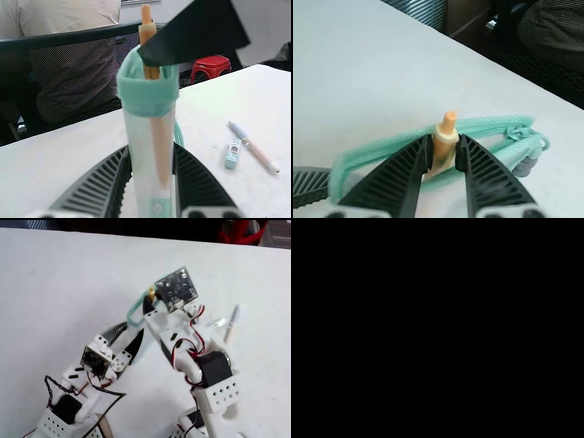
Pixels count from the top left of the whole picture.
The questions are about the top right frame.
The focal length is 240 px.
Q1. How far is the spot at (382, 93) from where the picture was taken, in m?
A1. approximately 0.384 m

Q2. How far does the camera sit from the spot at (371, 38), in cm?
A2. approximately 44.9 cm

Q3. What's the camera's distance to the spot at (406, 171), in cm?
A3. approximately 10.4 cm

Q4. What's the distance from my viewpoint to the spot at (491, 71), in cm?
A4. approximately 43.7 cm

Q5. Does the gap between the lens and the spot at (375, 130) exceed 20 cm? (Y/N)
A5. Y

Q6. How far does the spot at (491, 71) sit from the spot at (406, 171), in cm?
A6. approximately 36.4 cm

